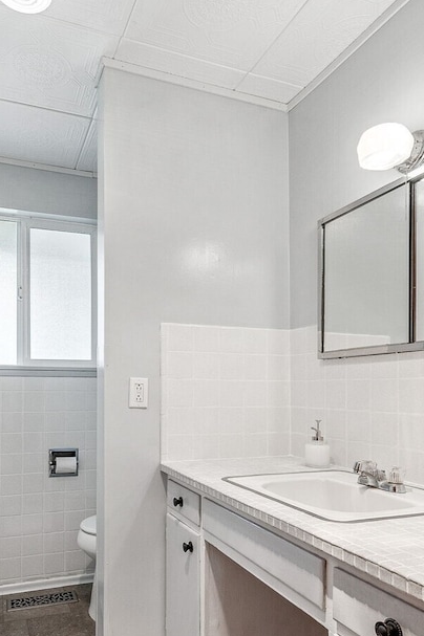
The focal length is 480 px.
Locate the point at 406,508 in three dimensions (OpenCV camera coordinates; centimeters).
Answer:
(53, 52, 130)

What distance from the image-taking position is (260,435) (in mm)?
2063

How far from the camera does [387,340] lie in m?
1.69

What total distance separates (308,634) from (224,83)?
220 centimetres

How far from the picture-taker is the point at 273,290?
7.26ft

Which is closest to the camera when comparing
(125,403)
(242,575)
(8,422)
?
(242,575)

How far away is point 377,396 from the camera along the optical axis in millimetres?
1703

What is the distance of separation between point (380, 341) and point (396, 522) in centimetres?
77

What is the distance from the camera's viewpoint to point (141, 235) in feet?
6.43

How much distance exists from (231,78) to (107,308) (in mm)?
1114

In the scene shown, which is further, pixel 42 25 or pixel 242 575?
pixel 42 25

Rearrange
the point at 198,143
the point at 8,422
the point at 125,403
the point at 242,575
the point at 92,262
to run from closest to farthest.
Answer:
the point at 242,575
the point at 125,403
the point at 198,143
the point at 8,422
the point at 92,262

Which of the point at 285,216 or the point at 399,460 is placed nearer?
the point at 399,460

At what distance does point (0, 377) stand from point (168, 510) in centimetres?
136

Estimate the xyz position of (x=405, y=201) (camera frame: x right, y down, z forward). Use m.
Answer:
(0.62, -0.36, 1.71)

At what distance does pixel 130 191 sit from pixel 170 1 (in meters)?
0.61

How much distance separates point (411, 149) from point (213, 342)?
0.95 meters

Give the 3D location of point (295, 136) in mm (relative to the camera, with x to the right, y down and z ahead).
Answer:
(357, -787, 2330)

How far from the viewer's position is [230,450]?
1.98 m

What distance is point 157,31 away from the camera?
1.91m

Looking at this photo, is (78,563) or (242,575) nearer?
(242,575)

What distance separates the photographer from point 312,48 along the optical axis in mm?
2050

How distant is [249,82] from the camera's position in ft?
7.27
